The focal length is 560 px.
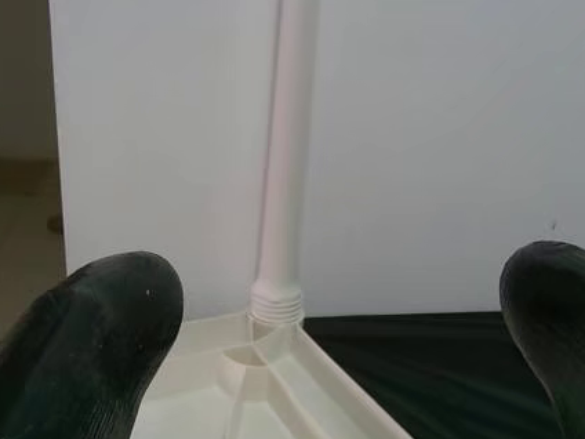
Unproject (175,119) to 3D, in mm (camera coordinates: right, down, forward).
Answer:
(-97, -83, 473)

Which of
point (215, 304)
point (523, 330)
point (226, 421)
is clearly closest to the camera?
point (523, 330)

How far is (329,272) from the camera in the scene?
1.818 feet

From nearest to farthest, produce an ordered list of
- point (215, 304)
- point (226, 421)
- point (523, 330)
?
point (523, 330)
point (226, 421)
point (215, 304)

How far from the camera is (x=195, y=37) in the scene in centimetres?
45.6

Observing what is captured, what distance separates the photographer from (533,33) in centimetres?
54.6

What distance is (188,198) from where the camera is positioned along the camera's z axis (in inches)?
19.45

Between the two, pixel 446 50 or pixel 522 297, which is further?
pixel 446 50

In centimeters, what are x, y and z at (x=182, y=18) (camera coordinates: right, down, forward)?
(-8.6, -15.9, 45.0)

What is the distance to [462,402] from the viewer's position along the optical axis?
1.476ft

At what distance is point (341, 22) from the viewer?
48.5cm

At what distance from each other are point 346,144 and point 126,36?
209mm

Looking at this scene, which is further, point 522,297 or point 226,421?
point 226,421

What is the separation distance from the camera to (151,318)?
8.8 centimetres

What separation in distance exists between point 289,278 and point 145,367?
15.80 inches

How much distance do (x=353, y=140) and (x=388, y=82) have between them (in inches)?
2.37

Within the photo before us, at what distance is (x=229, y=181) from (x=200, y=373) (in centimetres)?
16.3

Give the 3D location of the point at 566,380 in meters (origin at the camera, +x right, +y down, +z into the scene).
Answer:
(0.040, 0.023, 0.082)

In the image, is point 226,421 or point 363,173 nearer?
point 226,421

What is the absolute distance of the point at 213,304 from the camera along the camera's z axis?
52.0cm

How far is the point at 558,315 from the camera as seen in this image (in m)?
0.08

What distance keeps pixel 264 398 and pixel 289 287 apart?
99 millimetres

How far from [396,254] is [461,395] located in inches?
6.39
